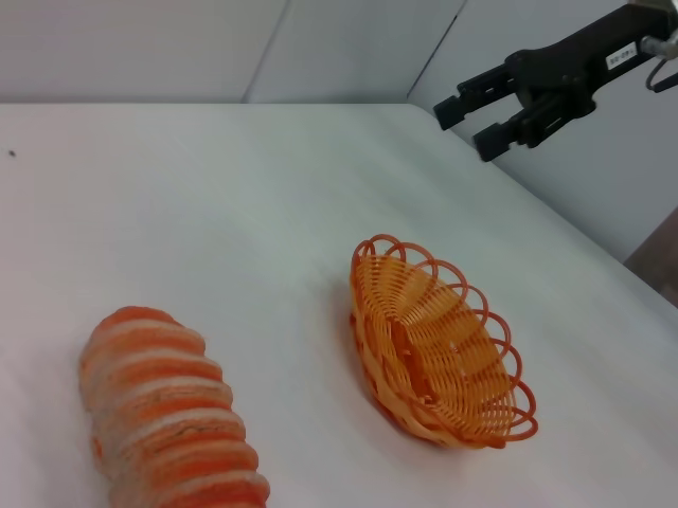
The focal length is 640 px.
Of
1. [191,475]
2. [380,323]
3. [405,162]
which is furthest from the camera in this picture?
[405,162]

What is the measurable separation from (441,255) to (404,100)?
424 millimetres

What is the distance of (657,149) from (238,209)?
567mm

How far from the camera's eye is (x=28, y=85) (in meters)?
0.466

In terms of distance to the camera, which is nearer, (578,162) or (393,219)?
(393,219)

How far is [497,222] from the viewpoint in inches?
29.46

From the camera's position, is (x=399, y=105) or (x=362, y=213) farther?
(x=399, y=105)

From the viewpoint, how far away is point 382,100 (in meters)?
0.912

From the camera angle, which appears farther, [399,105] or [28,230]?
[399,105]

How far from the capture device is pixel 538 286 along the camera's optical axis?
66.5cm

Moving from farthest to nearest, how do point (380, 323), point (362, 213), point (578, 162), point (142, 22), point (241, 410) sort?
point (578, 162)
point (362, 213)
point (142, 22)
point (380, 323)
point (241, 410)

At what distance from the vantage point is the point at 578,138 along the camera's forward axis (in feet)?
2.795

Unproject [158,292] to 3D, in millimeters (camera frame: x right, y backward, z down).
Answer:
(-103, -386, 21)

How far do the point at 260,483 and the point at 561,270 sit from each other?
0.549 metres

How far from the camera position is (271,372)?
0.381 meters

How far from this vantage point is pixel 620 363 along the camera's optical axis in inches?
24.35

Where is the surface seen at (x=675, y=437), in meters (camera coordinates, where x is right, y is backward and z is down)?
(0.294, -0.558, 0.155)

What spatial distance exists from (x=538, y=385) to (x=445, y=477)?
0.165m

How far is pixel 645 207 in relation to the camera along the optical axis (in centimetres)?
82.4

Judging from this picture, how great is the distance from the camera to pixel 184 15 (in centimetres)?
53.0

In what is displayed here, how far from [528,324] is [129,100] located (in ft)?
1.313

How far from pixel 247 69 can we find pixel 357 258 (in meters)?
0.285

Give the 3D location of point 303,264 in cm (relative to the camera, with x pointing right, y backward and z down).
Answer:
(-2.1, -48.6, 0.5)
